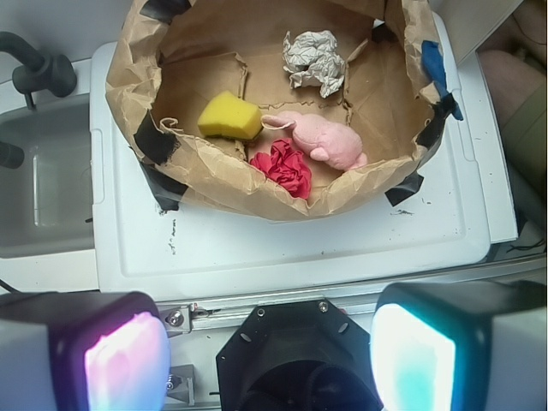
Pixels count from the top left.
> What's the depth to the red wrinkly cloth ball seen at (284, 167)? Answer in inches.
10.3 inches
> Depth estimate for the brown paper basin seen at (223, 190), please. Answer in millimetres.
177 millimetres
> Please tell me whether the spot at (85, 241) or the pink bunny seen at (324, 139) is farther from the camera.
the spot at (85, 241)
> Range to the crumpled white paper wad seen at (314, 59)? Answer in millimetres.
259 millimetres
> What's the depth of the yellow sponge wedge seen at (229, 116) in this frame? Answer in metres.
0.257 metres
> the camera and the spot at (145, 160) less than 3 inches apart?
no
